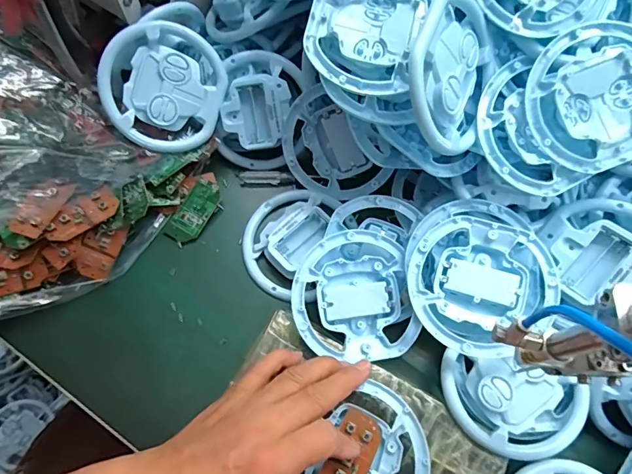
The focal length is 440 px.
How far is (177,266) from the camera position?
396 millimetres

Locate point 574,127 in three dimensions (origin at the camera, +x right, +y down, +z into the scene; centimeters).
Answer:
(18.7, -7.9, 32.0)

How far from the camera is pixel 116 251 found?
0.386 metres

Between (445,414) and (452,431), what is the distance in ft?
0.042

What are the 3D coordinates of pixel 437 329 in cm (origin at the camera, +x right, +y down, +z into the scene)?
(8.8, 6.7, 32.3)

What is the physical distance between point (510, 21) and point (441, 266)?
18.3 cm

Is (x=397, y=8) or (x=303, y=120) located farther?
(x=303, y=120)

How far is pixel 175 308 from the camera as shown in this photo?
1.232 ft

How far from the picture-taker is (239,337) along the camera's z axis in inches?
14.56

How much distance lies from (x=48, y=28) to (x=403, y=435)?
351 mm

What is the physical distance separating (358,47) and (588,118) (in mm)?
174

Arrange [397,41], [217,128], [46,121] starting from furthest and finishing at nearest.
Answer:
[217,128]
[46,121]
[397,41]

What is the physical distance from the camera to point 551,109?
0.320 m

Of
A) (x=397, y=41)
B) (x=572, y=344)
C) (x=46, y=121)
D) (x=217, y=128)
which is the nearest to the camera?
(x=572, y=344)

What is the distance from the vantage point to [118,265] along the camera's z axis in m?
0.387

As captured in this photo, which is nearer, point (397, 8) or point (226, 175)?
point (397, 8)

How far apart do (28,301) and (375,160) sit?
29.6 centimetres

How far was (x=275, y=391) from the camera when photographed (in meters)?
0.283

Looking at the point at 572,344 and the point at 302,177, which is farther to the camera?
the point at 302,177

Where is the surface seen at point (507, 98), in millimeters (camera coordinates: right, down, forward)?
(140, -101, 324)

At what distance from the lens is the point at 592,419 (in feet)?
1.104

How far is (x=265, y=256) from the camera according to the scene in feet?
1.308

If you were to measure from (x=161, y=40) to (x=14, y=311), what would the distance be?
25.3cm
